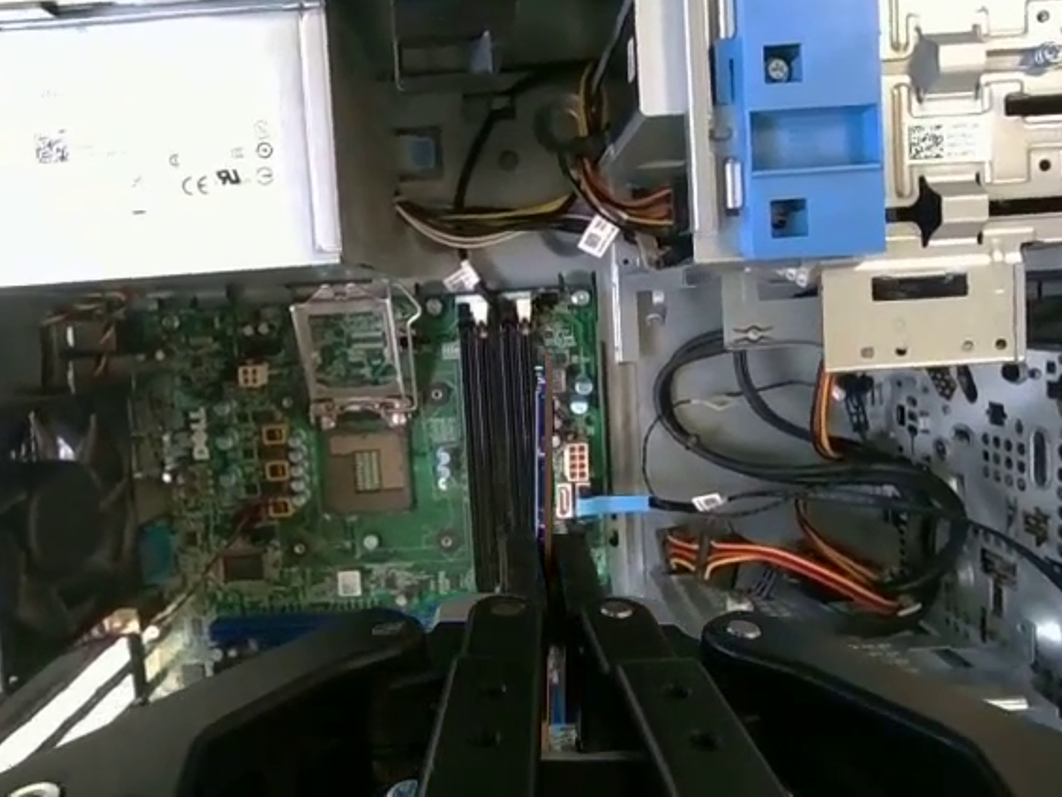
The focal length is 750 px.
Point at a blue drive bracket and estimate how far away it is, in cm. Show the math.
Pixel: (799, 59)
Edges: (716, 113), (880, 107)
Apparent span = sqrt((880 - 716)^2 + (113 - 107)^2) = 164 px
True span ≈ 4.5 cm
Depth = focal length * true span / apparent span = 750 * 4.5 / 164 = 20.6 cm
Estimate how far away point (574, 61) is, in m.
0.349
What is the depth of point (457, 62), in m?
0.223
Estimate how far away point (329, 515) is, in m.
0.375
